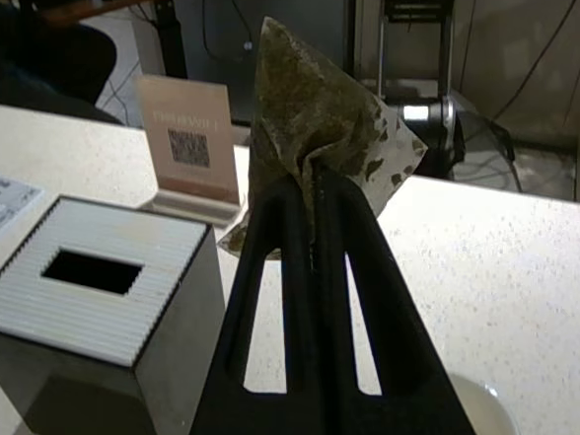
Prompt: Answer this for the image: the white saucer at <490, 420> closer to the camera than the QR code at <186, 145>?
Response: Yes.

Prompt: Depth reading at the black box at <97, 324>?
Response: Looking through the camera, the black box at <97, 324> is about 40.9 centimeters away.

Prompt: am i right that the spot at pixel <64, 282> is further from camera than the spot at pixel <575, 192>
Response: No.

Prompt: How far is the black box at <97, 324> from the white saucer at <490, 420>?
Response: The real-world distance between the black box at <97, 324> and the white saucer at <490, 420> is approximately 26.6 centimeters.

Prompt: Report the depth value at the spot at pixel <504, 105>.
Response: From the lens, the spot at pixel <504, 105> is about 177.1 centimeters away.

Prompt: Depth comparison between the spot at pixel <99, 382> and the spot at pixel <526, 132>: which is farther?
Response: Between the spot at pixel <526, 132> and the spot at pixel <99, 382>, the one that lies farther from the camera is the spot at pixel <526, 132>.

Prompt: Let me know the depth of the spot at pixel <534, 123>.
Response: The distance from the camera to the spot at pixel <534, 123> comes out to 178.8 centimeters.

